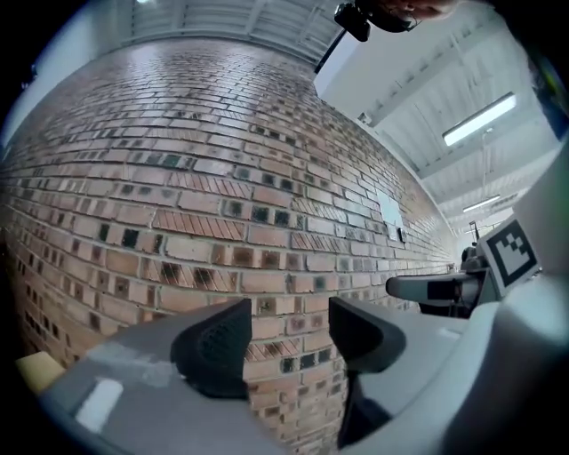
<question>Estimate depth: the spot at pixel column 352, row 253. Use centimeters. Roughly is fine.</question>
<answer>~47 cm.</answer>
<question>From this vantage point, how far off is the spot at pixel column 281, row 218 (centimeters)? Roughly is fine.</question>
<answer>~39 cm.</answer>
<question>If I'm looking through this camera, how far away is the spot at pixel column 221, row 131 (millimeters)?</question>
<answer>~383 mm.</answer>
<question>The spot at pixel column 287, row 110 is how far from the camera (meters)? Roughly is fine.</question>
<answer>~0.57 m.</answer>
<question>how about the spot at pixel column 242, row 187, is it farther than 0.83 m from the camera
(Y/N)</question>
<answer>N.</answer>
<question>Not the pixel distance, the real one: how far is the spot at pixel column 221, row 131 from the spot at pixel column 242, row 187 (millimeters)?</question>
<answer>~249 mm.</answer>
